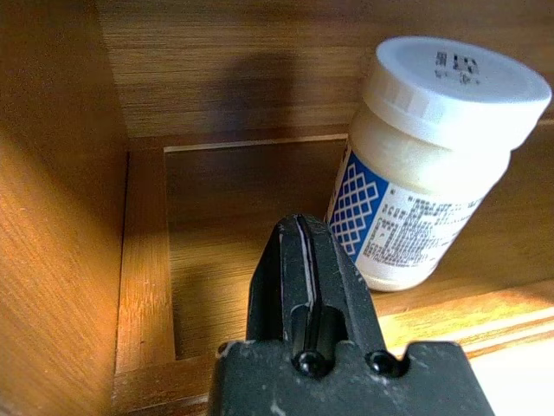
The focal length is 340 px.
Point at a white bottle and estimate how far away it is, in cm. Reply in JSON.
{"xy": [448, 106], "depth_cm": 10.4}
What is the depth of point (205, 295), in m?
0.163
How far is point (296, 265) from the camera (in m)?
0.079
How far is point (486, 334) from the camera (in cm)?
15.9
